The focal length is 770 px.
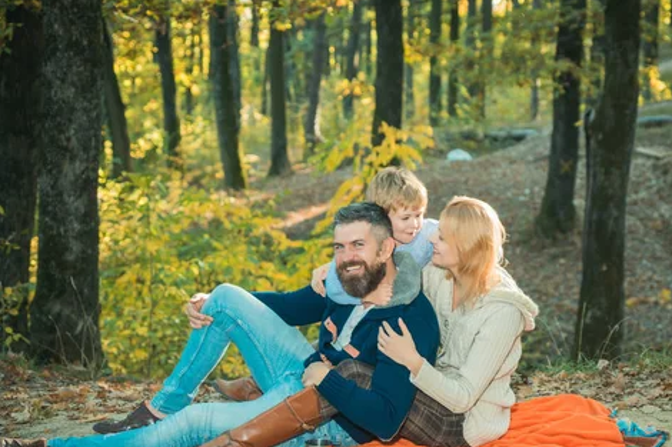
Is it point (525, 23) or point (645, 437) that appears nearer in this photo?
point (645, 437)

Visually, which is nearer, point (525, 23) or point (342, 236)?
point (342, 236)

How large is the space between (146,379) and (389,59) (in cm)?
745

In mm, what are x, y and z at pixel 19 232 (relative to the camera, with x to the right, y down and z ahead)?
(-3584, 97, 8585)

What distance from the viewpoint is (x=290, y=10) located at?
924 cm

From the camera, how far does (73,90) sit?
22.0 feet

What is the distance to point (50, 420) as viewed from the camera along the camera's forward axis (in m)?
5.50

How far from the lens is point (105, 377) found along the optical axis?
712cm

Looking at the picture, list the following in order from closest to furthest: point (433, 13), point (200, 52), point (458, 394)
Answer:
1. point (458, 394)
2. point (433, 13)
3. point (200, 52)

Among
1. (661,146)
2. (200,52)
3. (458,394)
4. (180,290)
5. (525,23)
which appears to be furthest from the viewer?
(200,52)

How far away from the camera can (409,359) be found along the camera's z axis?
4.05 meters

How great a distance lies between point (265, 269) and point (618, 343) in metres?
4.12

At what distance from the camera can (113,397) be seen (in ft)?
20.5

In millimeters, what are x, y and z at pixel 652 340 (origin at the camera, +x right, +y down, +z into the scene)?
(4483, 1660, 11028)

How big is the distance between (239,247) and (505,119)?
88.4ft

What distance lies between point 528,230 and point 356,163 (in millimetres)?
7389

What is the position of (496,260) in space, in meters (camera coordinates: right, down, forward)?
(0.91, 0.21, 4.36)

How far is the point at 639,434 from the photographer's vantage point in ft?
15.3

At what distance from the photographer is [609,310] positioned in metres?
8.91

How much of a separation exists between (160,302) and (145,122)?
18.9m

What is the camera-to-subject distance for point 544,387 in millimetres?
6441

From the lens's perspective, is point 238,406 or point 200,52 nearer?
point 238,406

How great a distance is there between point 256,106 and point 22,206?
35.2m
